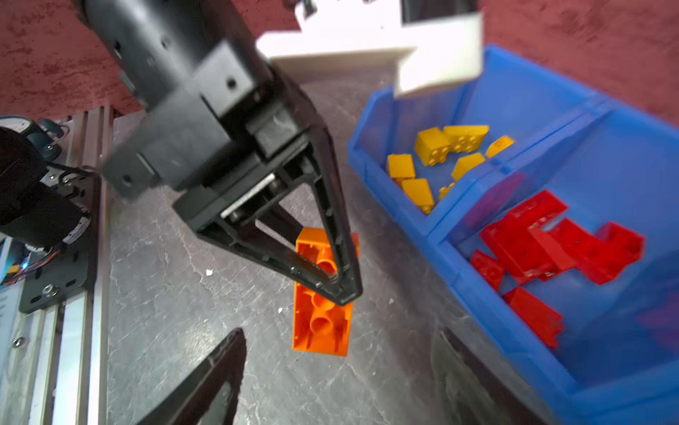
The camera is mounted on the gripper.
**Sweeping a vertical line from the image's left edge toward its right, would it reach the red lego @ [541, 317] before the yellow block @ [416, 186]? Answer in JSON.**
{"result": "no"}

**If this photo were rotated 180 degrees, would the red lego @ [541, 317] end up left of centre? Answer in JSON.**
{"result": "yes"}

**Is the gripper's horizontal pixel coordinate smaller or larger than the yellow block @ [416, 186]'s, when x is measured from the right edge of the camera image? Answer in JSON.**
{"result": "larger"}

